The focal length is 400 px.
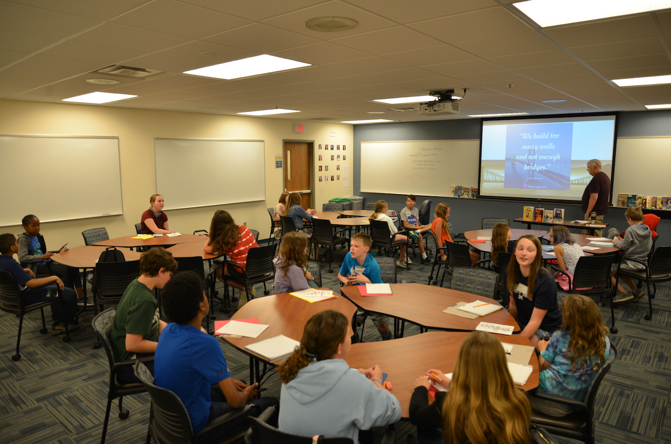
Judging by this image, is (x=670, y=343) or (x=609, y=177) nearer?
(x=670, y=343)

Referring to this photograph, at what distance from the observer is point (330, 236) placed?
6984 mm

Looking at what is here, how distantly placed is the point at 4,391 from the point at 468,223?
29.9ft

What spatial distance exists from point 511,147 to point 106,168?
8261 millimetres

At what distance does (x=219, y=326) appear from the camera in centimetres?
276

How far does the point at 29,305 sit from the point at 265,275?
2.40 metres

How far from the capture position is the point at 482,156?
955 cm

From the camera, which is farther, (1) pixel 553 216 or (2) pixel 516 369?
(1) pixel 553 216

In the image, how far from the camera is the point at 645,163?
7793mm

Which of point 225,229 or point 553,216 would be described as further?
point 553,216

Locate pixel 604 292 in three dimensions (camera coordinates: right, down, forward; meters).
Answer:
(3.07, 0.81, 4.58)

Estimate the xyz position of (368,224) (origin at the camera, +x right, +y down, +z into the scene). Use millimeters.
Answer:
(600, 48, 7250)

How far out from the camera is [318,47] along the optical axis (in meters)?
3.20

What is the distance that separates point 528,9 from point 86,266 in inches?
181

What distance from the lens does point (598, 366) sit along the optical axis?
2.15 metres

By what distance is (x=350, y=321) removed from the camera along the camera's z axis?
9.57 feet

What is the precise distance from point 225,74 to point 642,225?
5.42 meters

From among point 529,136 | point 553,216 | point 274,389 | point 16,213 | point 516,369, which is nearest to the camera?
point 516,369

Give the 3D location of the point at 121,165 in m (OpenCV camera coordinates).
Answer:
(-3.80, -1.00, 7.14)

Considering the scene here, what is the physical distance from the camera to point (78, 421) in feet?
9.82

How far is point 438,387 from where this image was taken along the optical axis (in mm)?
2004

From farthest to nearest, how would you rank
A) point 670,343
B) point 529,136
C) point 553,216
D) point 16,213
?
1. point 529,136
2. point 553,216
3. point 16,213
4. point 670,343

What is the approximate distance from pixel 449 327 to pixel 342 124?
940 centimetres
